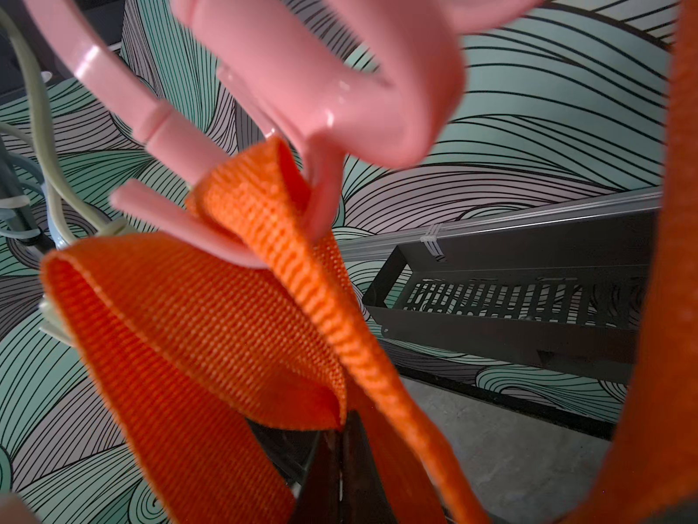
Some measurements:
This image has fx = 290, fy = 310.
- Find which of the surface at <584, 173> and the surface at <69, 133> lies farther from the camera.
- The surface at <69, 133>.
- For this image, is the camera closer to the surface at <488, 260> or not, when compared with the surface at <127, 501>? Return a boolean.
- True
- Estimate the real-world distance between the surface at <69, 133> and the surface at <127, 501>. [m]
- 0.736 m.
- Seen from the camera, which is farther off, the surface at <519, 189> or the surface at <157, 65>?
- The surface at <157, 65>.
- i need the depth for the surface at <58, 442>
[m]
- 0.550 m.
